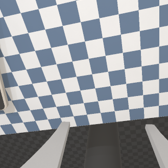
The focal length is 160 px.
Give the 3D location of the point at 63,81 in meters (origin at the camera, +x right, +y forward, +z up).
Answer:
(-0.026, 0.208, 0.002)

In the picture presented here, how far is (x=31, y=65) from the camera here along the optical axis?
20.3 centimetres

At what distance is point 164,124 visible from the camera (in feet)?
3.739

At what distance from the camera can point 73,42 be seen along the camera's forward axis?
0.184m

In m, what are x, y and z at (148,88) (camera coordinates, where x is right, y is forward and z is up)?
(0.081, 0.197, -0.005)

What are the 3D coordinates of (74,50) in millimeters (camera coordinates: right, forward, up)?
(-10, 188, 38)

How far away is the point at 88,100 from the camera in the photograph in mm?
216

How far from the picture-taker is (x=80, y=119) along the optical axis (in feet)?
0.761

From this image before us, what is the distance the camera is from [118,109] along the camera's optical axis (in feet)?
0.709

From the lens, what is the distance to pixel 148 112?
0.213 m

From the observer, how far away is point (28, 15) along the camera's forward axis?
0.177 metres

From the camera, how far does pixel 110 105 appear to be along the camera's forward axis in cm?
21.5
